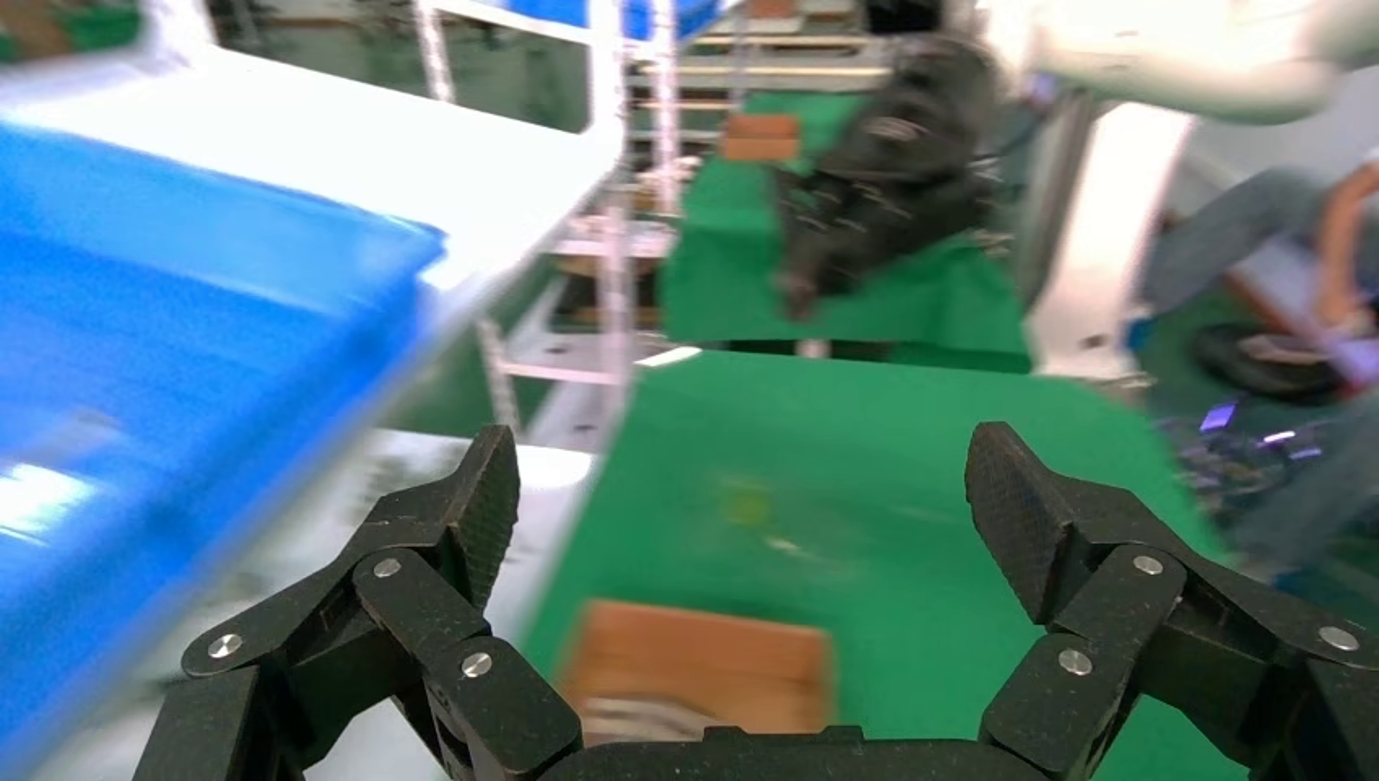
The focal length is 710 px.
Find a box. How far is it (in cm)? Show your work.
Pixel: (696, 667)
Opposite edges: (562, 674), (832, 661)
Span in pixels = √((832 − 562)² + (674 − 661)²) = 270 px
Actual span ≈ 19.7 cm
Distance = focal length × actual span ÷ span in pixels = 710 × 19.7 ÷ 270 = 51.8 cm
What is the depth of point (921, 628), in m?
0.597
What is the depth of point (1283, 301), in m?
3.180
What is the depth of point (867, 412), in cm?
84.6
